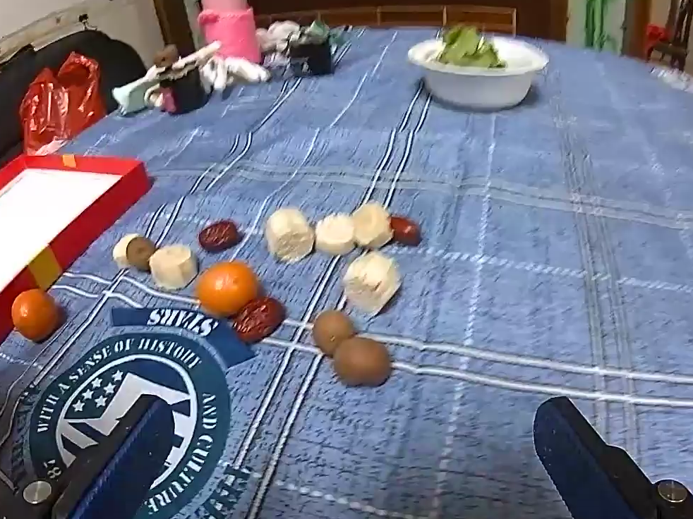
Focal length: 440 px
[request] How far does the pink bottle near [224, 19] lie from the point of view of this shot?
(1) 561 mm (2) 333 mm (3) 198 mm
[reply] 1
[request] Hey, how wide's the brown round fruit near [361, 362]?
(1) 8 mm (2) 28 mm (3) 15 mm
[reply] 2
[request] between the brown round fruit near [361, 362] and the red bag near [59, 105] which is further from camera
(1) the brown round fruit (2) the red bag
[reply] 2
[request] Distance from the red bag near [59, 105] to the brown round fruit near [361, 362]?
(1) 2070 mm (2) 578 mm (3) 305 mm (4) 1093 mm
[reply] 4
